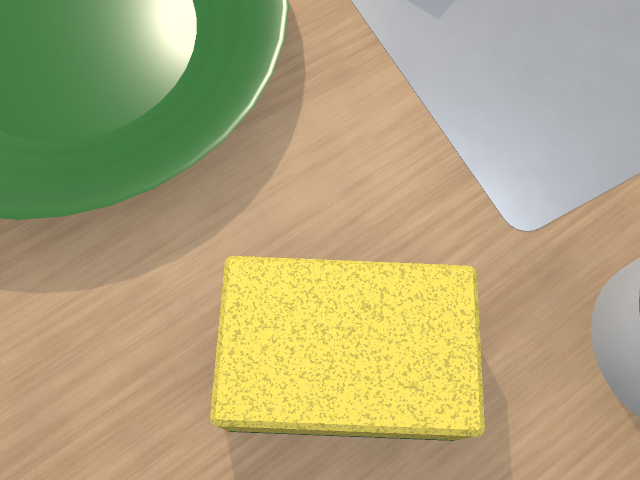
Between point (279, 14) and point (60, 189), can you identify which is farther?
point (279, 14)

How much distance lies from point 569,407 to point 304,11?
22.1cm

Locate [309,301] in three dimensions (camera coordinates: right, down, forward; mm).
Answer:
(-4, 22, 220)

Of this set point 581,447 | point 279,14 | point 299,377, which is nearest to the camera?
point 299,377

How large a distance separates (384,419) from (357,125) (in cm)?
14.1

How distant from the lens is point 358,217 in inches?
10.80

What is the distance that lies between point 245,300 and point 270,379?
0.029 meters

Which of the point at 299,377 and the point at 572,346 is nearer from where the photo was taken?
the point at 299,377

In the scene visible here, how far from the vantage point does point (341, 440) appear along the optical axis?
24.2cm

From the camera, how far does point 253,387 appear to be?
210mm

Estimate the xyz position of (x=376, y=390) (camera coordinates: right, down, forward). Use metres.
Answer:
(0.019, 0.051, 0.210)

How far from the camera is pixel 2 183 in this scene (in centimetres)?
26.0

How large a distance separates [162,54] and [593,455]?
0.257 metres

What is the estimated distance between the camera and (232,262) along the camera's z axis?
0.225 meters

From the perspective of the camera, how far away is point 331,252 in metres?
0.269

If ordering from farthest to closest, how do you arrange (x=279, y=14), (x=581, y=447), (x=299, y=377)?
(x=279, y=14) → (x=581, y=447) → (x=299, y=377)

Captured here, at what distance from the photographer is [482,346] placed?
25.6 centimetres

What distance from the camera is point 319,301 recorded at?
221 mm

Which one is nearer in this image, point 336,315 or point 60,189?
point 336,315

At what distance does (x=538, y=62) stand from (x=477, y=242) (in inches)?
3.98

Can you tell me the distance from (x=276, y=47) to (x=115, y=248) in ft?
0.372

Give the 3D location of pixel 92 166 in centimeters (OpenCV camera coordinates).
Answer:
(-9.8, -3.2, 26.7)

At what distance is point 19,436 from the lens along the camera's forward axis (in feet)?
0.788
